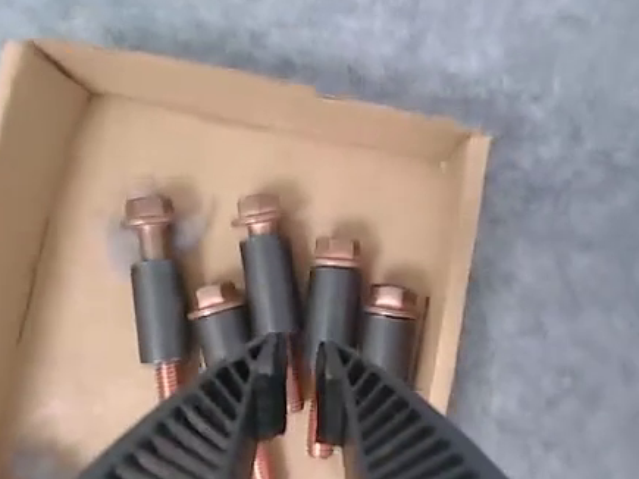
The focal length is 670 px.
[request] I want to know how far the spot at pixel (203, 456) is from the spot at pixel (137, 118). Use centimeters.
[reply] 18.7 centimeters
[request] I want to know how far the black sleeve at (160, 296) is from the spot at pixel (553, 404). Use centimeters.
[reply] 14.4 centimeters
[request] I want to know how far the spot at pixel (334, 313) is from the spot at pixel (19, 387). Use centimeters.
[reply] 12.3 centimeters
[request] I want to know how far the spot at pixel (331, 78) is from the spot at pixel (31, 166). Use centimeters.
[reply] 11.4 centimeters
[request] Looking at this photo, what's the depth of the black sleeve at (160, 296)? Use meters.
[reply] 0.236 meters
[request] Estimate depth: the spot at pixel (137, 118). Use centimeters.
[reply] 26.0 centimeters
